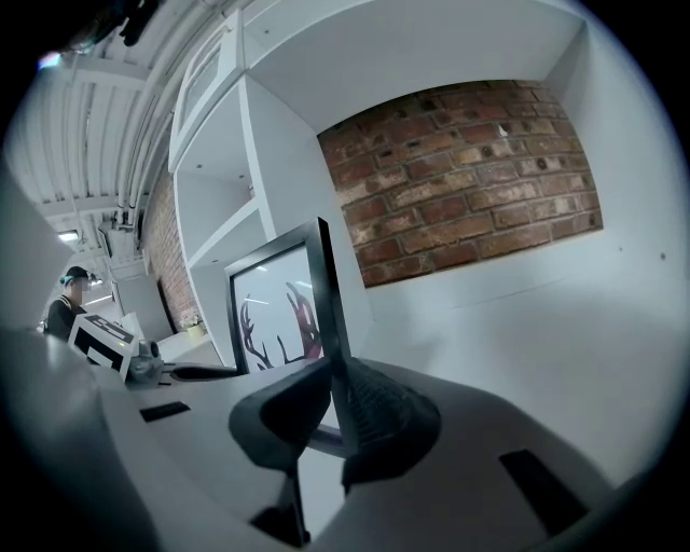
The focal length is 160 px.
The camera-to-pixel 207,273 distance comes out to thirty centimetres.
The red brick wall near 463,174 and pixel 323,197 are thirty-five centimetres apart.
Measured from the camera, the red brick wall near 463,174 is thirty centimetres away.
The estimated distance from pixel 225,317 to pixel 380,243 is forty-two centimetres.
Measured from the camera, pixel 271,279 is fourteen centimetres away.
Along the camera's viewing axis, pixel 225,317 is thirty-one centimetres out.
